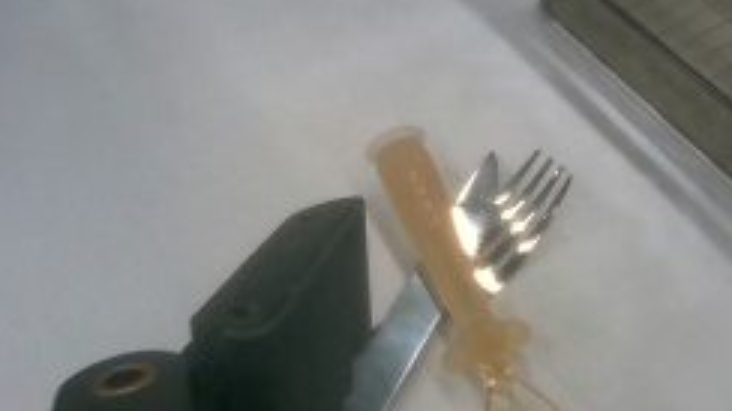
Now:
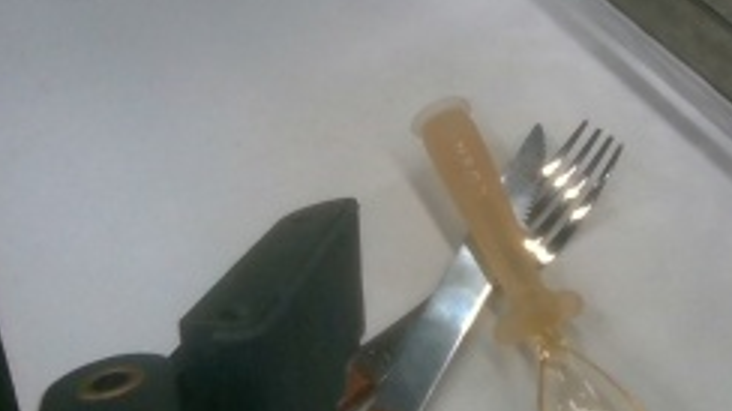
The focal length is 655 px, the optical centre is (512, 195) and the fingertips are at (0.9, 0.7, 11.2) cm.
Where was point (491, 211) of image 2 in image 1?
[442, 241]
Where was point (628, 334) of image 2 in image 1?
[575, 361]
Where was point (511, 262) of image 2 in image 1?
[460, 291]
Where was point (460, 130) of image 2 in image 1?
[414, 159]
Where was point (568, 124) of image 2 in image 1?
[521, 152]
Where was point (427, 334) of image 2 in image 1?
[377, 361]
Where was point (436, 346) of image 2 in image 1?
[385, 373]
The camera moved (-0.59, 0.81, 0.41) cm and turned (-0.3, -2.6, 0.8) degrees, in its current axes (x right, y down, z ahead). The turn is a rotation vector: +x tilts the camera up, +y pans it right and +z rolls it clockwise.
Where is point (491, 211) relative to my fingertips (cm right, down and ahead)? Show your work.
In image 1: (442, 241)
Lens distortion: small
Without the rotation = (442, 241) rotated by (0.3, 2.6, -0.8) degrees = (473, 238)
Disparity in y = 238 − 211 = 27 px
Pixels from centre = 238 − 195 = 43 px
Depth = (focal length × move down − pixels from centre × move ahead) ÷ disparity = (655 × 0.81 − 43 × 0.41) ÷ 27 = (530.55 − 17.63) ÷ 27 = 512.92 ÷ 27 = 19.0 cm
Right of the camera = (x − centre x) × depth ÷ focal length = (491 − 512) × 19.0 ÷ 655 = -0.6 cm
Down from the camera = (y − centre y) × depth ÷ focal length = (211 − 195) × 19.0 ÷ 655 = 0.5 cm
From the fingertips = (right, down, depth) − fingertips = (-0.6, 0.5, 19.0) − (0.9, 0.7, 11.2) = (-1.5, -0.2, 7.8) cm
Is that point where the fingertips would close? no
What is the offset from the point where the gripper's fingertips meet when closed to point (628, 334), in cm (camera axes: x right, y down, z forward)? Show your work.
In image 1: (575, 361)
Lens distortion: small
Without the rotation = (575, 361) rotated by (0.3, 2.6, -0.8) degrees = (607, 357)
Disparity in y = 357 − 334 = 23 px
Pixels from centre = 357 − 195 = 162 px
Depth = (focal length × move down − pixels from centre × move ahead) ÷ disparity = (655 × 0.81 − 162 × 0.41) ÷ 23 = (530.55 − 66.42) ÷ 23 = 464.13 ÷ 23 = 20.2 cm
Right of the camera = (x − centre x) × depth ÷ focal length = (628 − 512) × 20.2 ÷ 655 = 3.6 cm
Down from the camera = (y − centre y) × depth ÷ focal length = (334 − 195) × 20.2 ÷ 655 = 4.3 cm
From the fingertips = (right, down, depth) − fingertips = (3.6, 4.3, 20.2) − (0.9, 0.7, 11.2) = (2.7, 3.6, 9.0) cm
Is that point where the fingertips would close? no
